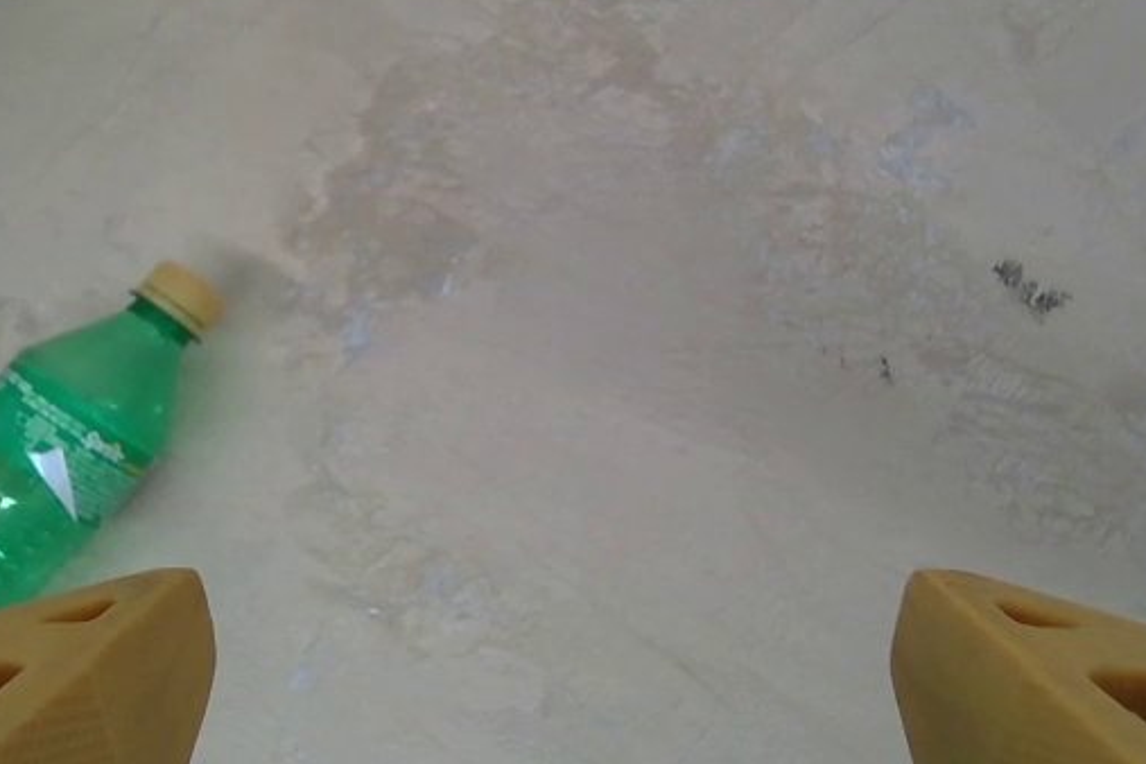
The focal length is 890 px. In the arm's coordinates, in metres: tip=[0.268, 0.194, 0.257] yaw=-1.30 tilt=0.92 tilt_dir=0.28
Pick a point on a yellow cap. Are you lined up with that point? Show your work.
Yellow cap: pixel (172, 285)
Where the gripper would land, going straight down: (568, 687)
Gap right in the image ≈ -0.147 m
Gap up in the image ≈ 0.136 m
Image right, in the arm's axes = (cos(yaw), sin(yaw)) = (cos(-1.30), sin(-1.30)) = (0.267, -0.964)
Image up, in the arm's axes = (-sin(yaw), cos(yaw)) = (0.964, 0.267)
Move = gap right × image right + gap up × image up = -0.147 × (0.267, -0.964) + 0.136 × (0.964, 0.267) = (0.092, 0.178) m
Target = tip + move = (0.268, 0.194) + (0.092, 0.178) = (0.360, 0.372) m
Length of the move = √(0.092² + 0.178²) = 0.200 m
Lined up (within 0.02 m)? 0.200 ≥ 0.02, so no
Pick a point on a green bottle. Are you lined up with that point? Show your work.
Green bottle: pixel (50, 448)
Where the gripper would land, going straight down: (568, 687)
Gap right in the image ≈ -0.171 m
Gap up in the image ≈ 0.070 m
Image right, in the arm's axes = (cos(yaw), sin(yaw)) = (cos(-1.30), sin(-1.30)) = (0.267, -0.964)
Image up, in the arm's axes = (-sin(yaw), cos(yaw)) = (0.964, 0.267)
Move = gap right × image right + gap up × image up = -0.171 × (0.267, -0.964) + 0.070 × (0.964, 0.267) = (0.022, 0.184) m
Target = tip + move = (0.268, 0.194) + (0.022, 0.184) = (0.290, 0.378) m
Length of the move = √(0.022² + 0.184²) = 0.185 m
Lined up (within 0.02 m)? 0.185 ≥ 0.02, so no
